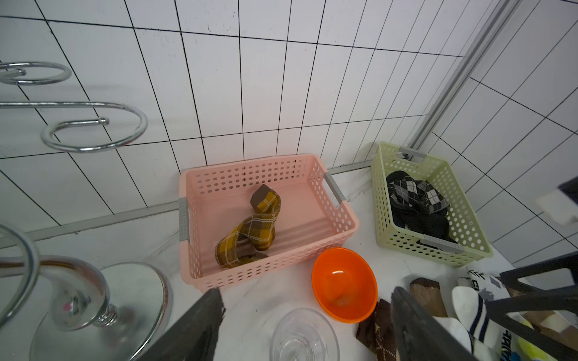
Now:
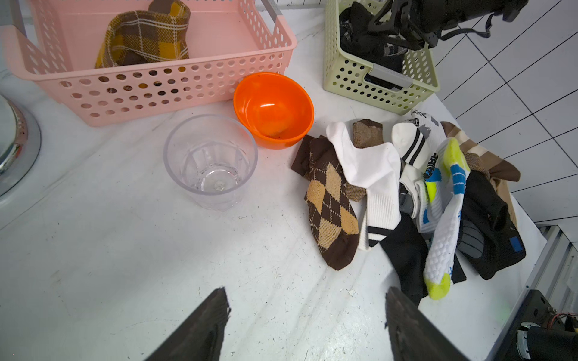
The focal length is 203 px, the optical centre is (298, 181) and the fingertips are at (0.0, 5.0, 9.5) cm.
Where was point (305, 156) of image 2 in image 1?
[369, 326]
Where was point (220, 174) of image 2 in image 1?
[294, 344]
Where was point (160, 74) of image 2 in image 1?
[262, 266]
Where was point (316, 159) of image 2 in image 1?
[383, 336]
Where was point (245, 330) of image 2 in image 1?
out of view
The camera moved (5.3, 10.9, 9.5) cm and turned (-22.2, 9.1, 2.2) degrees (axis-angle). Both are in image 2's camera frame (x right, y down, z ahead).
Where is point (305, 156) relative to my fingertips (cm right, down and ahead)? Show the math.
Same point in image 1: (369, 326)
Lens distortion: small, but non-square pixels can throw off triangulation
Estimated depth ≈ 31.1 cm
Right of the camera ≈ 1.0 cm
Down from the camera ≈ -3.6 cm
Offset = (right, down, depth) − fingertips = (1.0, -3.6, 31.1) − (0.0, 5.0, 9.5) = (1.0, -8.6, 21.6) cm
Is that point where the fingertips would close? no
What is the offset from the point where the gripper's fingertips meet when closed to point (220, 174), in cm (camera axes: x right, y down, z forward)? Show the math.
Same point in image 1: (294, 344)
Lens distortion: small, but non-square pixels can throw off triangulation
Estimated depth ≈ 26.8 cm
Right of the camera ≈ -10.4 cm
Down from the camera ≈ -0.8 cm
Offset = (right, down, depth) − fingertips = (-10.4, -0.8, 26.8) − (0.0, 5.0, 9.5) = (-10.4, -5.8, 17.3) cm
Is that point where the fingertips would close? no
